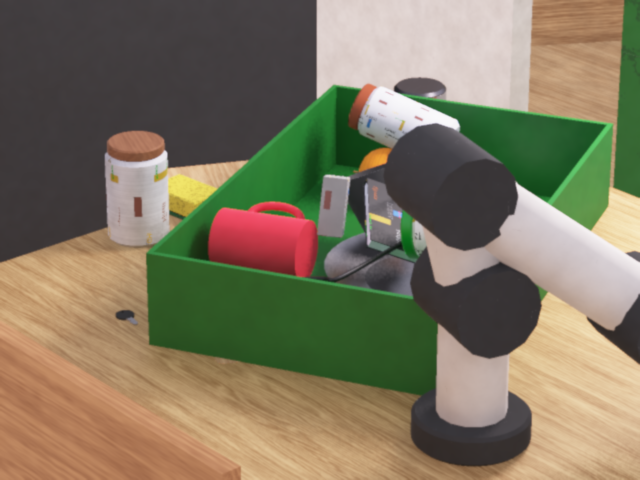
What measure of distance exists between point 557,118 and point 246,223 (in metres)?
0.524

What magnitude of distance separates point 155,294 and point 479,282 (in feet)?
1.568

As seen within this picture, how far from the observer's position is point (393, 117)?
301.0cm

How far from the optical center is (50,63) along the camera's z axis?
3217mm

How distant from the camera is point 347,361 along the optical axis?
2.595 metres

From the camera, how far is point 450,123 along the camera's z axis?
3008 mm

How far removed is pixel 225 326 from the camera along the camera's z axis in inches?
103.90

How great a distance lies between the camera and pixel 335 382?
102.54 inches

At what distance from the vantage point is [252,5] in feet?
11.272

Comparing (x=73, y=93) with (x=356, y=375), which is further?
(x=73, y=93)

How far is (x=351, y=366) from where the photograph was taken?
2.595 meters

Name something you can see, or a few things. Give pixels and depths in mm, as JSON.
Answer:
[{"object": "box", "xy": [333, 206], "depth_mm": 2754}]

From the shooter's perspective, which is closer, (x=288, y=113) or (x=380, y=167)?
(x=380, y=167)

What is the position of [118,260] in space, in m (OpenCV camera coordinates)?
(-0.259, 0.026, 2.906)

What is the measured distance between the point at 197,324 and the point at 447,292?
399 mm

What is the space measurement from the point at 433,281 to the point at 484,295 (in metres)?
0.069

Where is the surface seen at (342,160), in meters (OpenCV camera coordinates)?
(0.032, -0.112, 3.182)

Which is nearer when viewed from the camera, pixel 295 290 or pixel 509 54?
pixel 295 290
